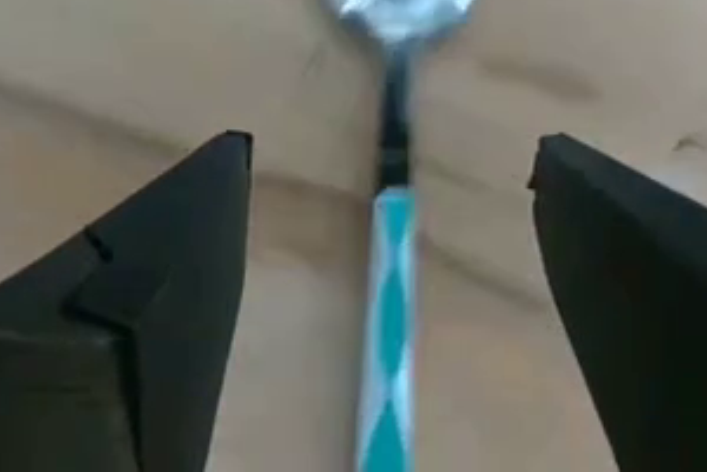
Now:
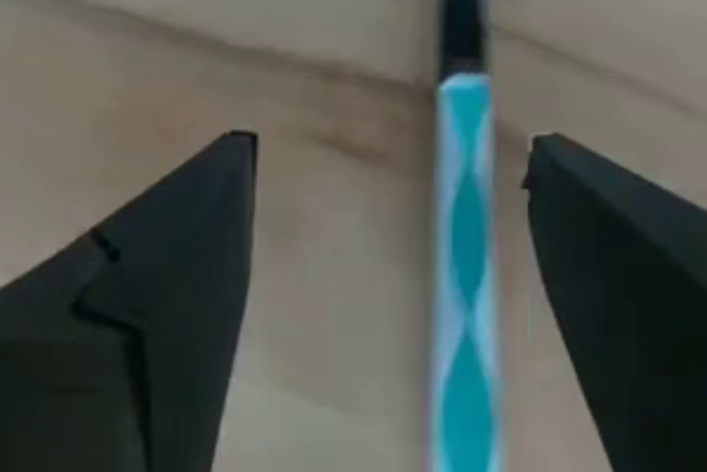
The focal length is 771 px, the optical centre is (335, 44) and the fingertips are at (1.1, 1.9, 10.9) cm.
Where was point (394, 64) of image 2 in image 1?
[338, 182]
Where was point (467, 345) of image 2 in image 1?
[388, 417]
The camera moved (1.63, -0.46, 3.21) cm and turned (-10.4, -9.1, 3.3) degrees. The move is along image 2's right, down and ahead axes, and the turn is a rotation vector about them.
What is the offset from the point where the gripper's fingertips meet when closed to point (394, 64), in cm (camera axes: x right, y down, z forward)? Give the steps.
Match in image 1: (338, 182)
Lens distortion: small
Corrected for the turn = (338, 182) rotated by (10.4, 9.1, -3.3) degrees = (465, 37)
Parallax in x = 465 − 394 = 71 px
Pixels from centre = 465 − 335 = 130 px
Depth = (focal length × move right − pixels from centre × move ahead) ÷ parallax = (771 × 1.63 − 130 × 3.21) ÷ 71 = (1256.73 − 417.3) ÷ 71 = 839.43 ÷ 71 = 11.8 cm
Right of the camera = (x − centre x) × depth ÷ focal length = (394 − 335) × 11.8 ÷ 771 = 0.9 cm
Down from the camera = (y − centre y) × depth ÷ focal length = (64 − 44) × 11.8 ÷ 771 = 0.3 cm
Offset = (right, down, depth) − fingertips = (0.9, 0.3, 11.8) − (1.1, 1.9, 10.9) = (-0.2, -1.6, 0.9) cm
Is that point where the fingertips would close? maybe
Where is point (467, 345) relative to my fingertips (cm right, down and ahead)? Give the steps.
Match in image 1: (388, 417)
Lens distortion: small
Corrected for the turn = (388, 417) rotated by (10.4, 9.1, -3.3) degrees = (523, 257)
Parallax in y = 257 − 345 = -88 px
Pixels from centre = 257 − 44 = 213 px
Depth = (focal length × move down − pixels from centre × move ahead) ÷ parallax = (771 × (-0.46) − 213 × 3.21) ÷ (-88) = (-354.66 − 683.73) ÷ (-88) = -1038.39 ÷ (-88) = 11.8 cm
Right of the camera = (x − centre x) × depth ÷ focal length = (467 − 335) × 11.8 ÷ 771 = 2.0 cm
Down from the camera = (y − centre y) × depth ÷ focal length = (345 − 44) × 11.8 ÷ 771 = 4.6 cm
Offset = (right, down, depth) − fingertips = (2.0, 4.6, 11.8) − (1.1, 1.9, 10.9) = (0.9, 2.7, 0.9) cm
Is that point where the fingertips would close? no
